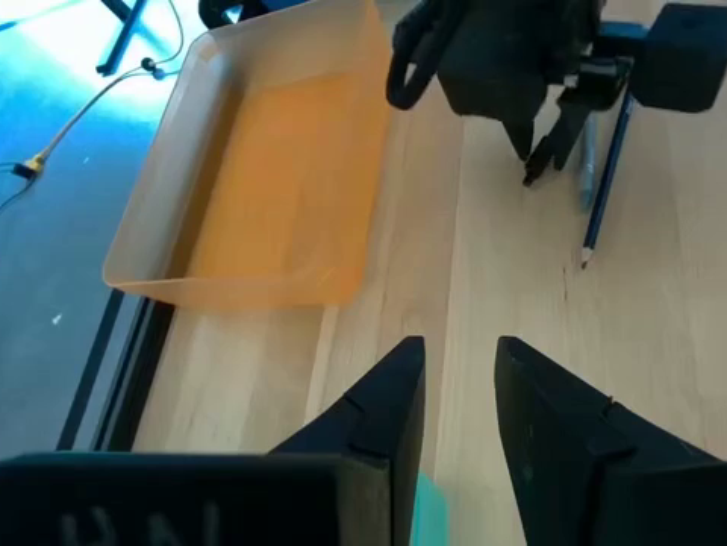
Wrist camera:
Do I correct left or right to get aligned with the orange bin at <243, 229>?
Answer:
left
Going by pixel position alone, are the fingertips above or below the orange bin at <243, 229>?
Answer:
below
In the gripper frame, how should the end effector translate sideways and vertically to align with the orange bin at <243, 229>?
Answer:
left 6.4 in; down 1.9 in
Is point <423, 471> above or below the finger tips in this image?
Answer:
below
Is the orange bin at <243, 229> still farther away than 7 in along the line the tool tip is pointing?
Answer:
yep
